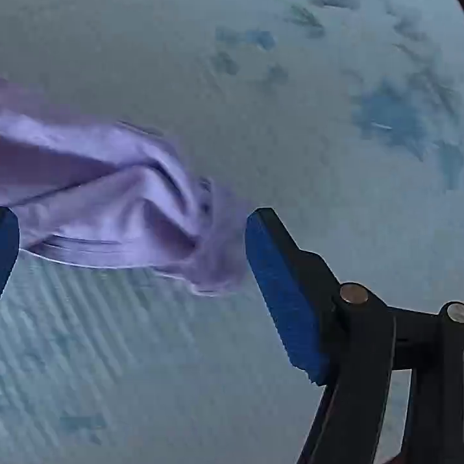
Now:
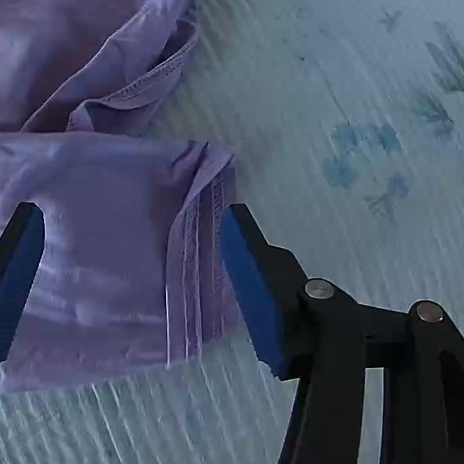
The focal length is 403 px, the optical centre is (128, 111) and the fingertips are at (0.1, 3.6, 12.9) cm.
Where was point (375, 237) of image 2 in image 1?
[261, 112]
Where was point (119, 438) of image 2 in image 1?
[72, 299]
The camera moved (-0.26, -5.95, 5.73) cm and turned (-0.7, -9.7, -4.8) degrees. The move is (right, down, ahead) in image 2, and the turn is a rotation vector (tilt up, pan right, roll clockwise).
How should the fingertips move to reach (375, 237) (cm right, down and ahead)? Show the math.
Match in image 1: (261, 112)
Lens distortion: too large to triangulate
Depth ≈ 17.5 cm
Right of the camera ≈ 13.0 cm
Down from the camera ≈ 6.6 cm
Offset = (right, down, depth) − fingertips = (13.0, 6.6, 17.5) − (0.1, 3.6, 12.9) = (12.9, 3.0, 4.6) cm
Between the fingers? no
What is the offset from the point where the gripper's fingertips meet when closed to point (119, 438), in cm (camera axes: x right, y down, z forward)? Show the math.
Match in image 1: (72, 299)
Lens distortion: too large to triangulate
Depth ≈ 14.8 cm
Right of the camera ≈ -0.4 cm
Down from the camera ≈ 16.0 cm
Offset = (right, down, depth) − fingertips = (-0.4, 16.0, 14.8) − (0.1, 3.6, 12.9) = (-0.5, 12.4, 1.9) cm
Between the fingers? no
